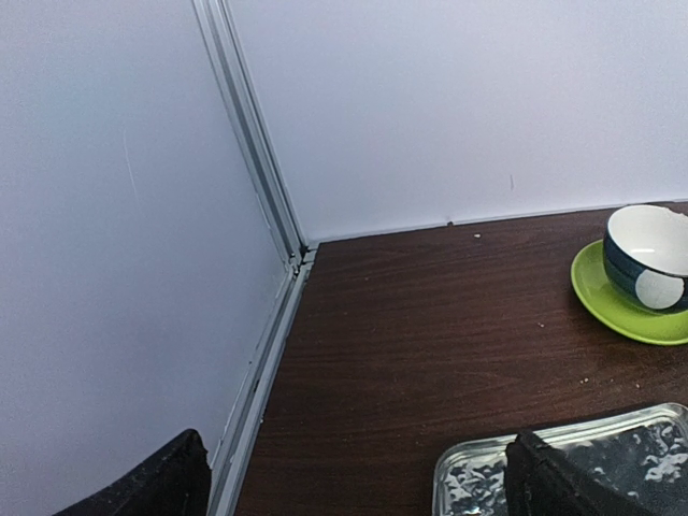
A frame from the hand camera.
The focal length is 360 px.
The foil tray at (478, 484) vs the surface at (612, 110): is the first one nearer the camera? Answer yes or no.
Yes.
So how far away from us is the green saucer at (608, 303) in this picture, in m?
Roughly 0.264 meters.
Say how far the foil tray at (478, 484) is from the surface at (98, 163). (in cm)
Roughly 32.8 centimeters.
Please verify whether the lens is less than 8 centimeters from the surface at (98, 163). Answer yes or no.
No.
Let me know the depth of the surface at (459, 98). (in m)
Roughly 0.389 meters.
